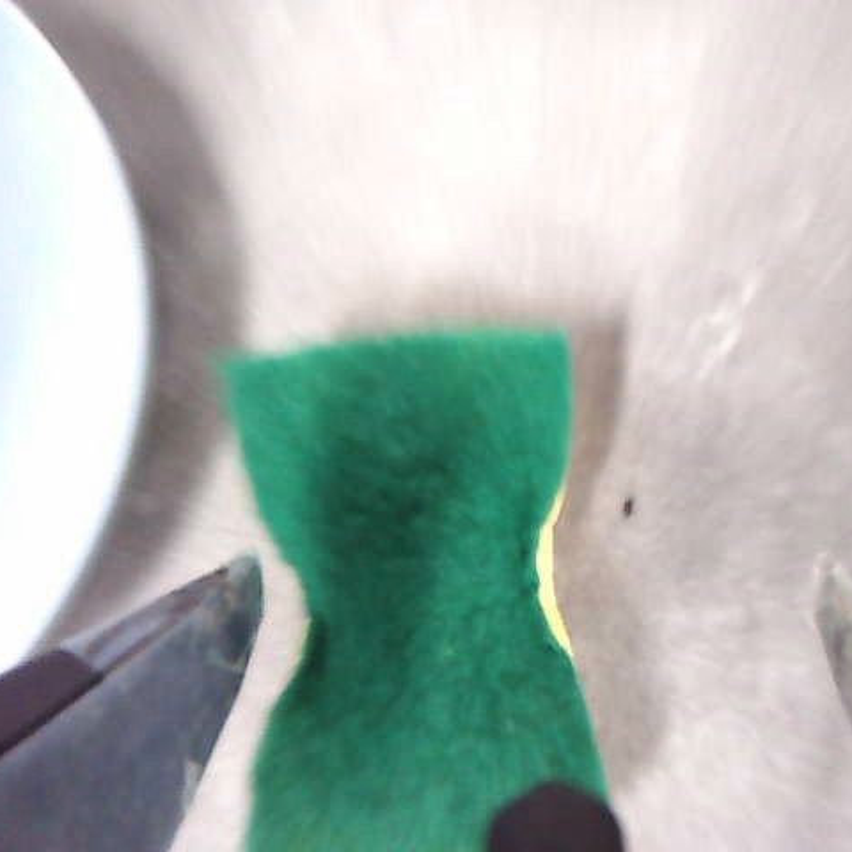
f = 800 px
Question: alignment move for the plate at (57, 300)?
Options: right: 110 millimetres, down: 33 millimetres | left: 110 millimetres, up: 33 millimetres | left: 110 millimetres, down: 33 millimetres | right: 110 millimetres, up: 33 millimetres
Answer: left: 110 millimetres, up: 33 millimetres

Question: Work out how far the gripper fingertips are from the sponge.
Options: 63 millimetres | 34 millimetres | 18 millimetres
Answer: 34 millimetres

Question: How far in the gripper's pointing direction does the plate lie beyond the fingertips?
Options: 65 millimetres | 30 millimetres | 14 millimetres
Answer: 65 millimetres

